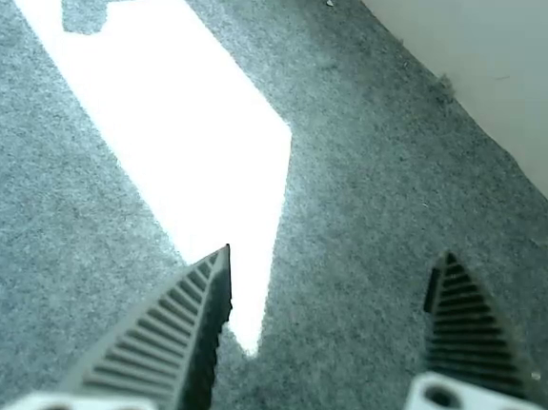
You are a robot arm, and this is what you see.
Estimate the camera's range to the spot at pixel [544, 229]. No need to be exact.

43 centimeters.

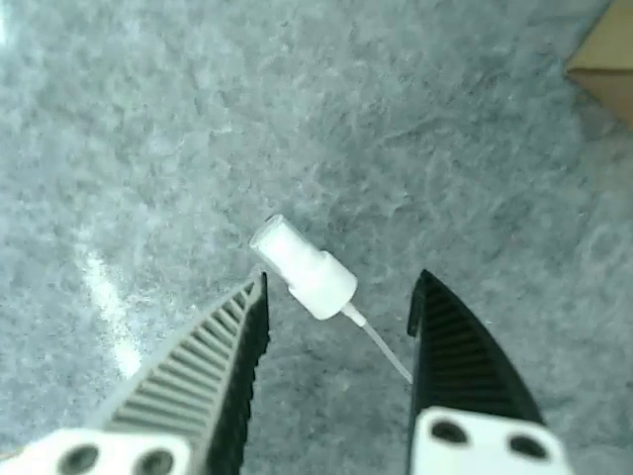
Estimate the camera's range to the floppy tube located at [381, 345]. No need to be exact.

20 centimeters.

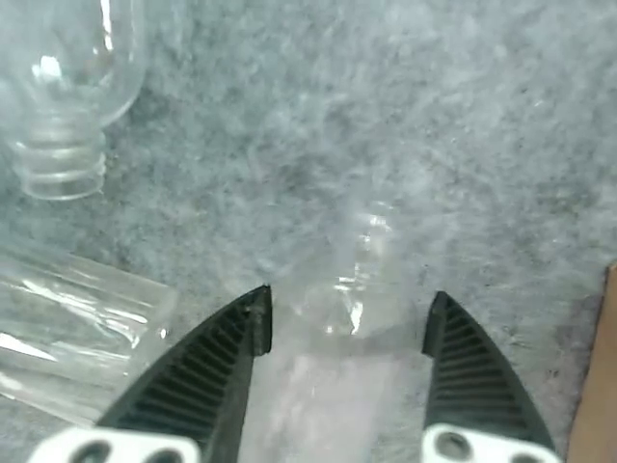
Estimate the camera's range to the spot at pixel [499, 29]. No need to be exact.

11 centimeters.

